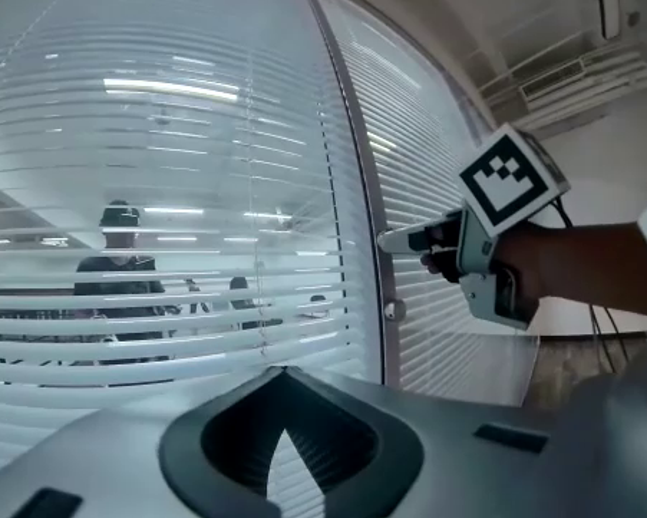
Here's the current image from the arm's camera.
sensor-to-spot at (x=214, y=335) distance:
17.6cm
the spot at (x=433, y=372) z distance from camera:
40.8cm
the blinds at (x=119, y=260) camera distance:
13.4cm
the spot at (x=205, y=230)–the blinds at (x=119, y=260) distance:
8.3cm
